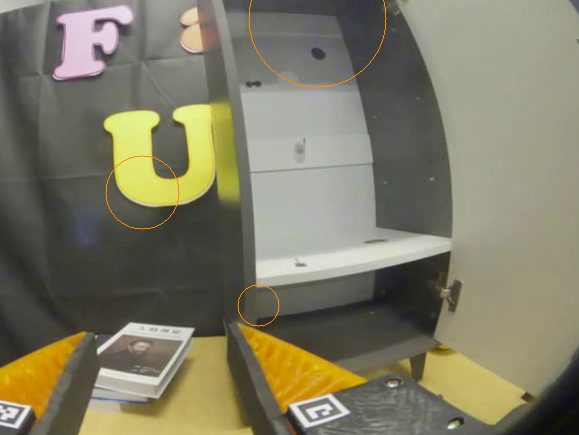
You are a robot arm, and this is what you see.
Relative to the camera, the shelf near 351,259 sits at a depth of 0.465 m.
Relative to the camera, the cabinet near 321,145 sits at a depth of 0.727 m.
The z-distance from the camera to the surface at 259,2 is 0.613 m.
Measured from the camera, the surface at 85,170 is 0.744 m away.
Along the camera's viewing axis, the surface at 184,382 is 0.597 m out.
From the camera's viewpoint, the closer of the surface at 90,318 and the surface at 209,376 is the surface at 209,376.
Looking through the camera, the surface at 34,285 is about 0.711 m away.
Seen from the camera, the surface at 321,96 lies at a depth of 0.727 m.
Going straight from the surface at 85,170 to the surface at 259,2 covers 0.711 m.
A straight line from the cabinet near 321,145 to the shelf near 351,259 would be 0.365 m long.
